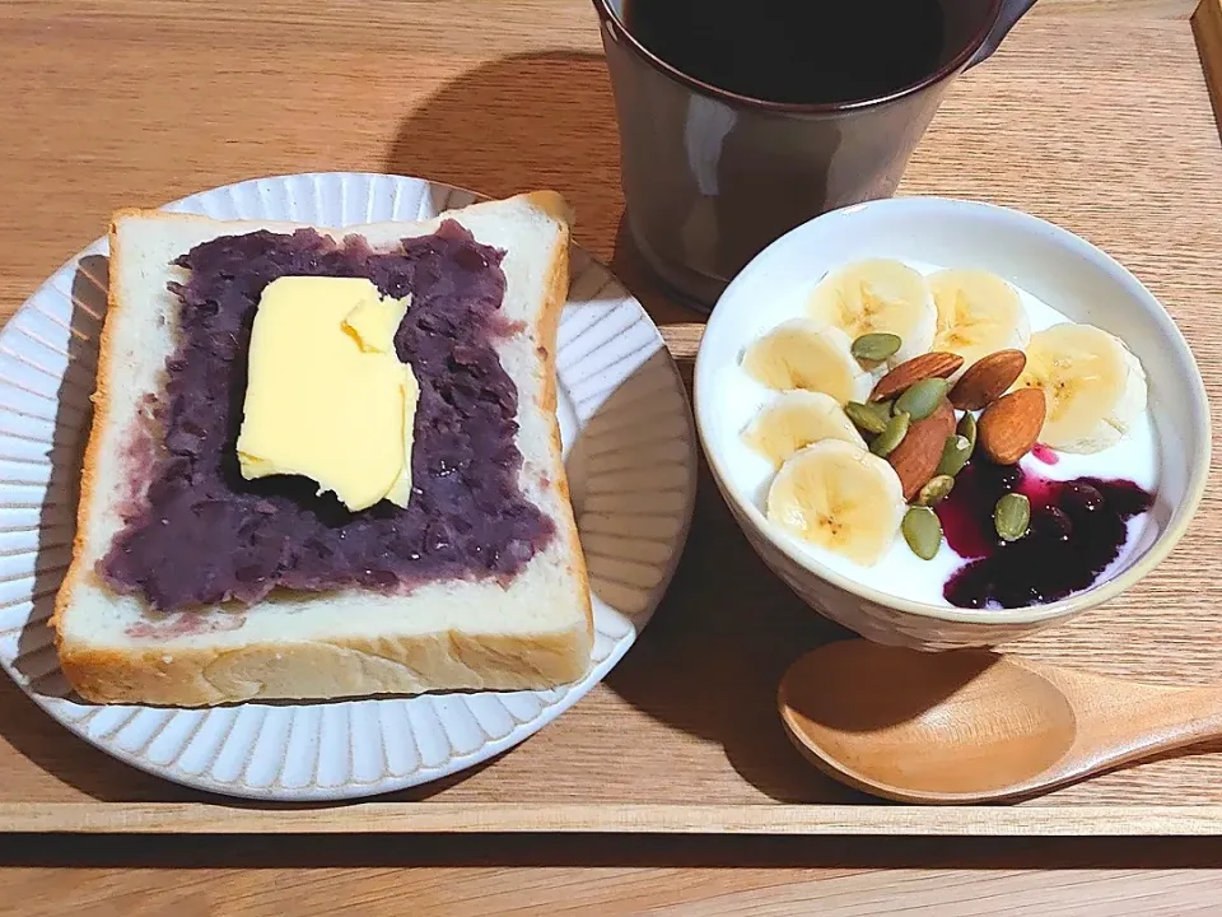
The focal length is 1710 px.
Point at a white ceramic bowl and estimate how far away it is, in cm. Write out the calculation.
Pixel: (1035, 274)
Edges: (703, 347), (1207, 431)
Span in pixels = sqrt((1207 - 703)**2 + (431 - 347)**2) = 511 px
Physical span ~ 11.8 cm
Distance = focal length * physical span / span in pixels = 1710 * 11.8 / 511 = 39.5 cm
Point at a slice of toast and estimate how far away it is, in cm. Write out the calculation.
Pixel: (341, 619)
Edges: (63, 585), (559, 451)
Span in pixels = sqrt((559 - 63)**2 + (585 - 451)**2) = 514 px
Physical span ~ 11.7 cm
Distance = focal length * physical span / span in pixels = 1710 * 11.7 / 514 = 38.9 cm
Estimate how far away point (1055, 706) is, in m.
0.40
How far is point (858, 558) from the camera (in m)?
0.37
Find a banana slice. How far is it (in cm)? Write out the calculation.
Pixel: (808, 361)
Edges: (749, 347), (873, 378)
Span in pixels = sqrt((873 - 749)**2 + (378 - 347)**2) = 128 px
Physical span ~ 3.0 cm
Distance = focal length * physical span / span in pixels = 1710 * 3.0 / 128 = 40.1 cm
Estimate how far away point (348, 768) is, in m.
0.37
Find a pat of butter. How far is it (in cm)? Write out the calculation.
Pixel: (329, 391)
Edges: (308, 277), (354, 511)
Span in pixels = sqrt((354 - 308)**2 + (511 - 277)**2) = 238 px
Physical span ~ 5.4 cm
Distance = focal length * physical span / span in pixels = 1710 * 5.4 / 238 = 38.8 cm
